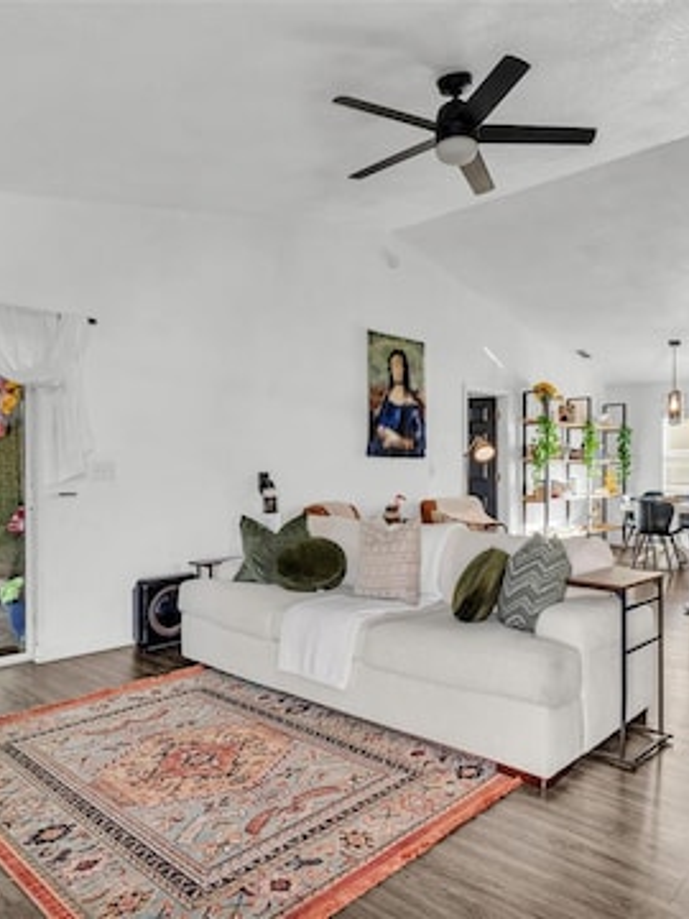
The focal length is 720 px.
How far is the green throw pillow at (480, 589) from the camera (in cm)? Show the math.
Endpoints: (491, 546), (470, 623)
Actual size ≈ 36.7 cm
Size in the image = √((491 − 470)² + (623 − 546)²) = 80 px
Depth = focal length × actual size / size in the image = 720 × 36.7 / 80 = 330.3 cm
